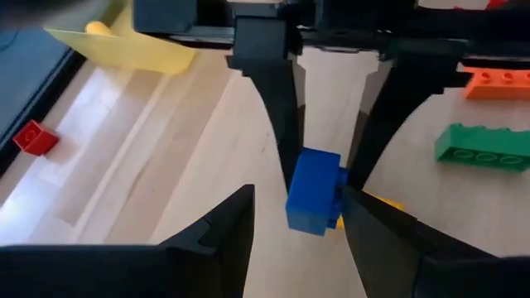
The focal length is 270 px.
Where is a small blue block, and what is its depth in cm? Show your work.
Pixel: (313, 202)
Opposite edges: (307, 232), (325, 152)
Apparent size = sqrt((325 - 307)^2 + (232 - 152)^2) = 82 px
Physical size ≈ 3.8 cm
Distance = focal length * physical size / apparent size = 270 * 3.8 / 82 = 12.5 cm
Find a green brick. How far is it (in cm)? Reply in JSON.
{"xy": [479, 146], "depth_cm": 20.2}
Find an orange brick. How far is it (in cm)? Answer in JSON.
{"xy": [495, 84], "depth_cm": 23.1}
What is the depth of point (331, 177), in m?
0.122
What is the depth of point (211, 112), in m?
0.308
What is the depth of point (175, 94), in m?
0.330
